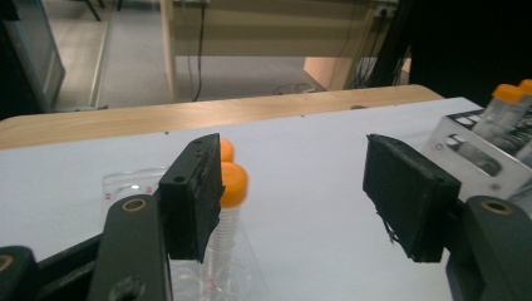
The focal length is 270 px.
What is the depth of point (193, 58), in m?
1.707
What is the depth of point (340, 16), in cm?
155.8
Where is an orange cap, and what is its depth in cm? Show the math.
Pixel: (234, 172)
Endpoints: (234, 163), (234, 206)
Size in pixels = 206 - 163 = 43 px
True size: about 2.1 cm
Distance from the camera = focal length * true size / size in pixels = 270 * 2.1 / 43 = 13.2 cm
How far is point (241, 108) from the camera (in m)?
0.453
